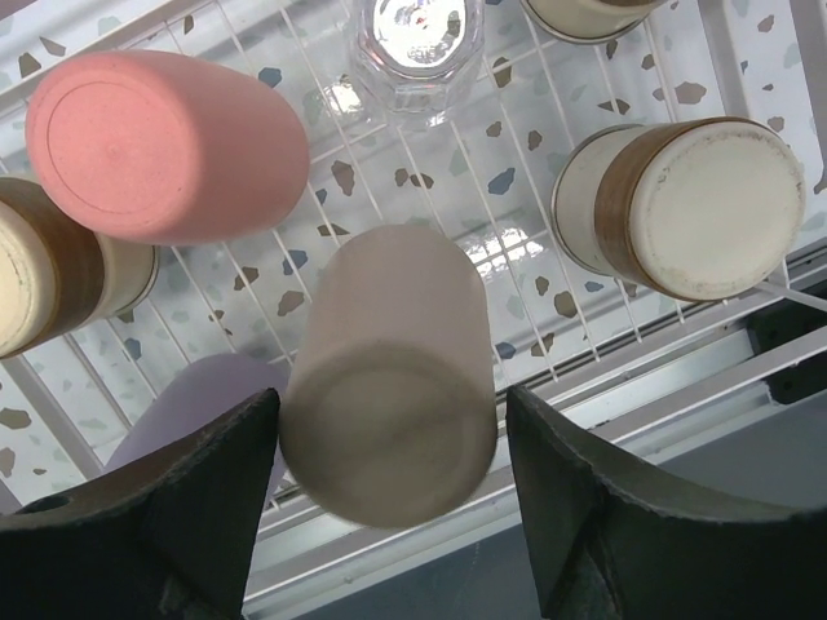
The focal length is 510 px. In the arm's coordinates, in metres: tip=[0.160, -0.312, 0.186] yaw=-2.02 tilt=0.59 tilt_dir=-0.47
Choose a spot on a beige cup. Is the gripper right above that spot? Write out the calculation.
Beige cup: at (389, 423)
Spot straight below the gripper: (393, 397)
Error right in the picture ≈ 0.000 m
Error up in the picture ≈ -0.001 m
Picture right, in the arm's axes = (cos(yaw), sin(yaw)) = (cos(-2.02), sin(-2.02)) = (-0.434, -0.901)
Picture up, in the arm's axes = (-sin(yaw), cos(yaw)) = (0.901, -0.434)
Move = error right × picture right + error up × picture up = 0.000 × (-0.434, -0.901) + (-0.001) × (0.901, -0.434) = (-0.001, 0.000) m
Goal = tip + move = (0.160, -0.312) + (-0.001, 0.000) = (0.159, -0.312) m
Distance to move = √((-0.001)² + 0.000²) = 0.001 m
Lined up (within 0.02 m)? 0.001 < 0.02, so yes
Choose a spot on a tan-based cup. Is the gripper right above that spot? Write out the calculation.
Tan-based cup: at (685, 209)
Spot straight below the gripper: (393, 397)
Error right in the picture ≈ 0.104 m
Error up in the picture ≈ 0.054 m
Picture right, in the arm's axes = (cos(yaw), sin(yaw)) = (cos(-2.02), sin(-2.02)) = (-0.434, -0.901)
Picture up, in the arm's axes = (-sin(yaw), cos(yaw)) = (0.901, -0.434)
Move = error right × picture right + error up × picture up = 0.104 × (-0.434, -0.901) + 0.054 × (0.901, -0.434) = (0.004, -0.117) m
Goal = tip + move = (0.160, -0.312) + (0.004, -0.117) = (0.164, -0.429) m
Distance to move = √(0.004² + (-0.117)²) = 0.117 m
Lined up (within 0.02 m)? 0.117 ≥ 0.02, so no
